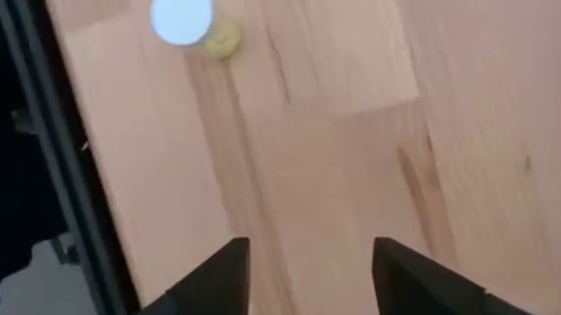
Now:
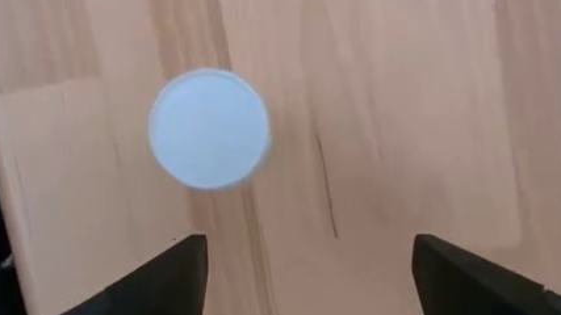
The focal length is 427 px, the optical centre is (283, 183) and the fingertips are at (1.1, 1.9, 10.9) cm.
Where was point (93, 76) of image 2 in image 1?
[126, 12]
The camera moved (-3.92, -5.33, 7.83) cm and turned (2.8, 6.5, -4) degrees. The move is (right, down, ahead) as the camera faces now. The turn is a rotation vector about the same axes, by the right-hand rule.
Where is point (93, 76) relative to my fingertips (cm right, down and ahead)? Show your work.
In image 1: (126, 12)
Lens distortion: small
With the camera's turn undone = (126, 12) rotated by (-2.8, -6.5, 4) degrees = (84, 16)
Disparity in y = 16 − 76 = -60 px
Pixels from centre = 16 − 183 = -167 px
Depth = (focal length × move down − pixels from centre × move ahead) ÷ disparity = (427 × (-5.33) − (-167) × 7.83) ÷ (-60) = (-2275.91 − (-1307.61)) ÷ (-60) = -968.3 ÷ (-60) = 16.1 cm
Right of the camera = (x − centre x) × depth ÷ focal length = (93 − 283) × 16.1 ÷ 427 = -7.2 cm
Down from the camera = (y − centre y) × depth ÷ focal length = (76 − 183) × 16.1 ÷ 427 = -4.0 cm
Offset = (right, down, depth) − fingertips = (-7.2, -4.0, 16.1) − (1.1, 1.9, 10.9) = (-8.3, -5.9, 5.2) cm
Between the fingers? no
